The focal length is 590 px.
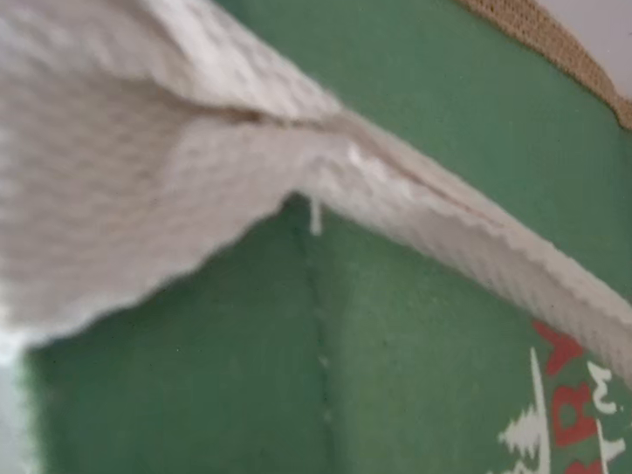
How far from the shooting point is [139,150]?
0.204ft

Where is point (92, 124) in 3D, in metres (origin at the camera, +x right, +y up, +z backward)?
(-0.018, 0.009, -0.061)

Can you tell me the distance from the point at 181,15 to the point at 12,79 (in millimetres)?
15

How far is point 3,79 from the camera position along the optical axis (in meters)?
0.06

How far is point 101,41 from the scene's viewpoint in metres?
0.06

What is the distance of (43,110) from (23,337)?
0.058 ft

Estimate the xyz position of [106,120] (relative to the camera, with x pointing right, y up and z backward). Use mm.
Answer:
(-17, 9, -61)

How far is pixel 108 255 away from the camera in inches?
2.33

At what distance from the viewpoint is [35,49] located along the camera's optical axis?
5.9 centimetres

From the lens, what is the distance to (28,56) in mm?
59

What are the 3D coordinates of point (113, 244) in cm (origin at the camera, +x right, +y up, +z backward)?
(-1.6, -0.1, -6.0)

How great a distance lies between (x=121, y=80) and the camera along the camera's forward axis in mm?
62

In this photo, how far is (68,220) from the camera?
58mm

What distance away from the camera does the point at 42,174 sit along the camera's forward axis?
0.06 meters
